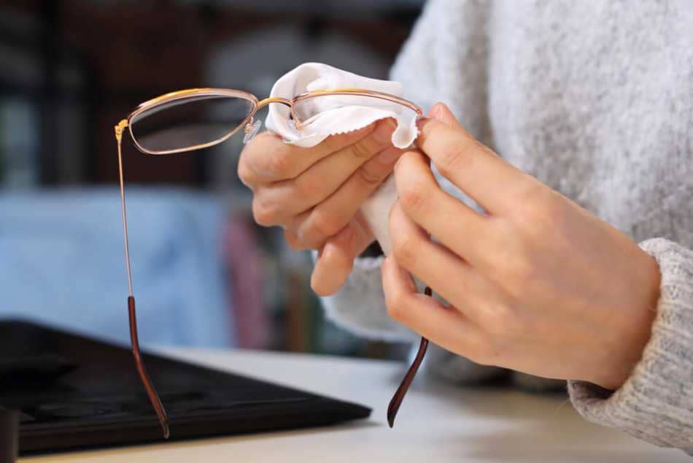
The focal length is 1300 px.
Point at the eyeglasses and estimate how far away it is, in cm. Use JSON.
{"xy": [211, 129], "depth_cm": 59.3}
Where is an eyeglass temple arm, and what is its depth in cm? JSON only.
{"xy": [130, 301], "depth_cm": 55.4}
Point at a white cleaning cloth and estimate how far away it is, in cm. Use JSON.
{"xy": [343, 123], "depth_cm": 54.6}
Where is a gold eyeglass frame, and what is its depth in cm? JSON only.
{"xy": [211, 144], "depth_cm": 57.3}
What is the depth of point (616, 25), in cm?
67.0
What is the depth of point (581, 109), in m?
0.691
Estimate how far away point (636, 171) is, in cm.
65.4
